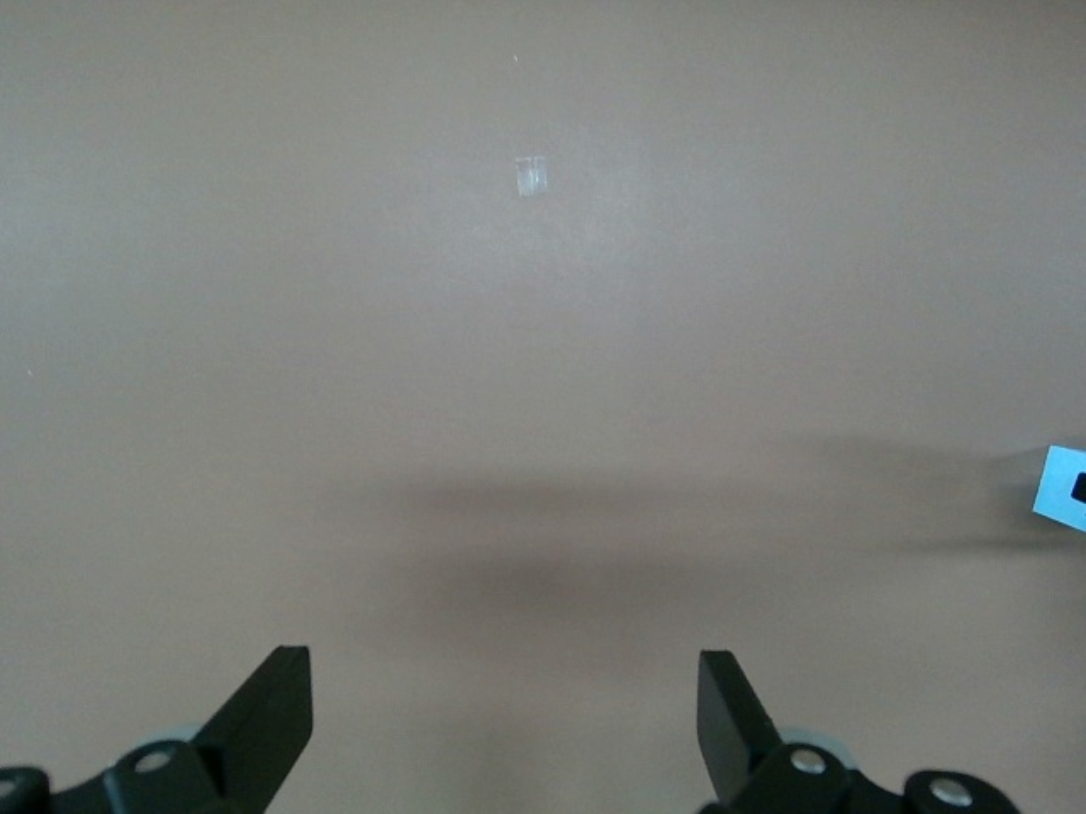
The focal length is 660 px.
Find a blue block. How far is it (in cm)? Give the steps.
Pixel: (1061, 490)
Edges: (1059, 446), (1059, 521)
Size in the image = 521 - 446 = 75 px
Real size ≈ 6.2 cm
Distance = focal length × real size / size in the image = 660 × 6.2 / 75 = 54.6 cm
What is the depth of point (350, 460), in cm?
58.2
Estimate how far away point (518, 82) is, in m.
0.54
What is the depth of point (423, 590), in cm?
59.5
